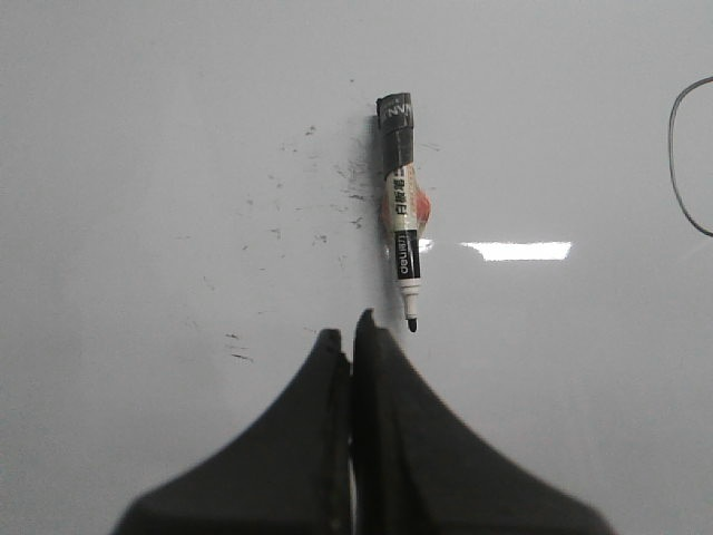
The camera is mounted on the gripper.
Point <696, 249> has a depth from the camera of 0.344m.
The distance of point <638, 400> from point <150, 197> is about 0.320m.
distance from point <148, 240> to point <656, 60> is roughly 0.343m
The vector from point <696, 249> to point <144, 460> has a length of 0.357m.
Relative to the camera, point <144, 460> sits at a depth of 0.318m.
